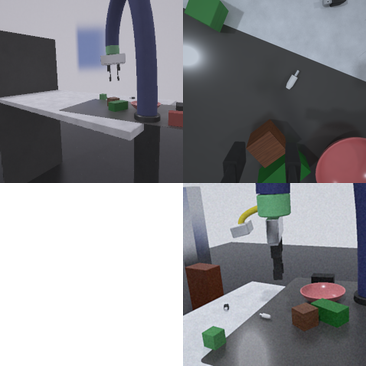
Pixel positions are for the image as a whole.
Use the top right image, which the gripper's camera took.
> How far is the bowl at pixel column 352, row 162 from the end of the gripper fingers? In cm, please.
Roughly 23.1 cm.
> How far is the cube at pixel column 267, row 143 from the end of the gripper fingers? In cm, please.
Roughly 9.1 cm.
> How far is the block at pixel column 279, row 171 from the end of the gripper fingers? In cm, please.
Roughly 13.2 cm.
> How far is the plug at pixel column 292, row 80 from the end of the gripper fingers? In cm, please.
Roughly 12.8 cm.
